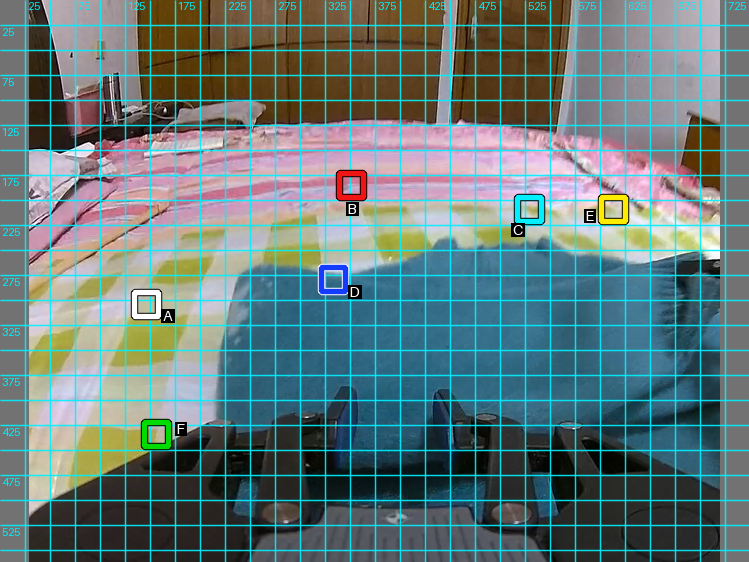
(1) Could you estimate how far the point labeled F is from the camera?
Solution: 18.8 cm or so.
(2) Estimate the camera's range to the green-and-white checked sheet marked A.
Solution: I'd say 29.8 cm.
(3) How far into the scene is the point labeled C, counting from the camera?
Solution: 50.7 cm from the camera.
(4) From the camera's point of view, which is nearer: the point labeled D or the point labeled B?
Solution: The point labeled D.
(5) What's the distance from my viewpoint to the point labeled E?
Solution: I'd estimate 52.2 cm.
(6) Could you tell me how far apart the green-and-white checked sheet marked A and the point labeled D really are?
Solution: 17.6 cm or so.
